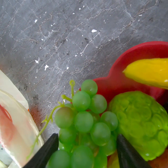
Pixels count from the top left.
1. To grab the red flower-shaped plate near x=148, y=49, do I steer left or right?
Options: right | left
right
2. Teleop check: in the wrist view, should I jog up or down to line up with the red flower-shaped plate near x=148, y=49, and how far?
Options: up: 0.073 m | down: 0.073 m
up: 0.073 m
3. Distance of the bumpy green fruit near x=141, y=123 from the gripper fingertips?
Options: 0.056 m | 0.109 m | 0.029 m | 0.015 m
0.056 m
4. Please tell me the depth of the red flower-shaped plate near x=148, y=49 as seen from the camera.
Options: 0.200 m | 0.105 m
0.105 m
